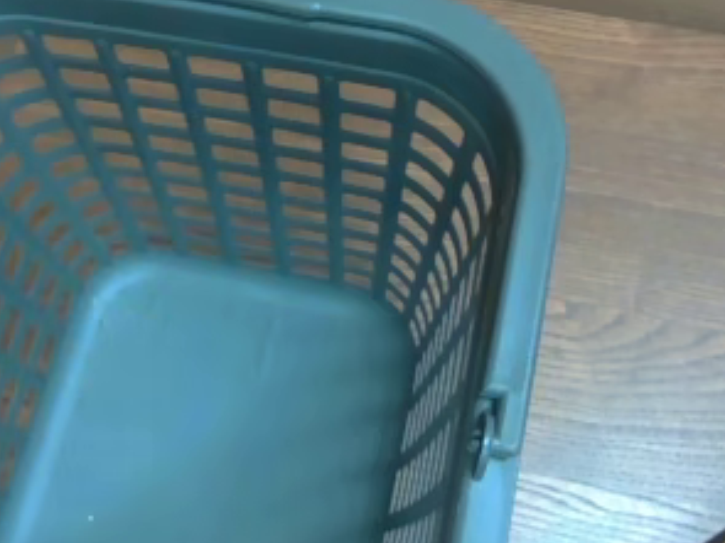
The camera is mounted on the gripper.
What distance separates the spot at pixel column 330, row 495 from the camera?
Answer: 0.492 m
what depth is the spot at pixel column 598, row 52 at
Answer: 0.647 m
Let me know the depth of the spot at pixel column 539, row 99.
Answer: 0.278 m
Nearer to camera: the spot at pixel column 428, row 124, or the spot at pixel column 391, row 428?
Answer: The spot at pixel column 428, row 124
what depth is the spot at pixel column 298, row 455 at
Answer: 0.503 m
